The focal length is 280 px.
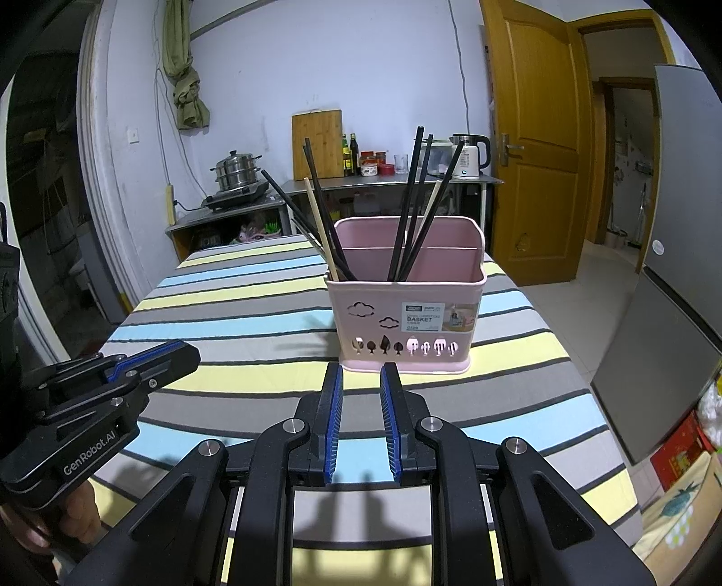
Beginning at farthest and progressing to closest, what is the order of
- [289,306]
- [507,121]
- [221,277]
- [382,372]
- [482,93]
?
[482,93] → [507,121] → [221,277] → [289,306] → [382,372]

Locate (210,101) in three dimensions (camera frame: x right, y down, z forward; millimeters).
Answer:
(-961, -1300, 1243)

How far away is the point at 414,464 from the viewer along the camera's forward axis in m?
0.065

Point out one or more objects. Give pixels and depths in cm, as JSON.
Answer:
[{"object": "pink utensil basket", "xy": [406, 315], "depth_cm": 24.8}, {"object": "striped tablecloth", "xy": [235, 315], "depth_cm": 41.1}, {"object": "kettle", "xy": [469, 155], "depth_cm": 112.3}]

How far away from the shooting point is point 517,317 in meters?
0.332

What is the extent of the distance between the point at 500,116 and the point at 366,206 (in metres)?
0.957

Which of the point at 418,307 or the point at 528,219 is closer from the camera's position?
the point at 418,307

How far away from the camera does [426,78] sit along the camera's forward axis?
1.241 meters

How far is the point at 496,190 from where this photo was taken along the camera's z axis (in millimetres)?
1304

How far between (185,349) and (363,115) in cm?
169.9

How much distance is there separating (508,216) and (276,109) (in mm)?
1527

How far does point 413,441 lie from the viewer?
0.073 m

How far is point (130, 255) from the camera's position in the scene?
3.291 ft

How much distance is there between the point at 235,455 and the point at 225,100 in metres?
1.962

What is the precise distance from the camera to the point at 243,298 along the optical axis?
0.452 m

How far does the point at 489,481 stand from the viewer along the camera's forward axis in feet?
0.207

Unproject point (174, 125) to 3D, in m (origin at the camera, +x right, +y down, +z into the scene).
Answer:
(-1.135, -1.091, 1.158)

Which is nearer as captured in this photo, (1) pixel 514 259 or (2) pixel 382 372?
(2) pixel 382 372
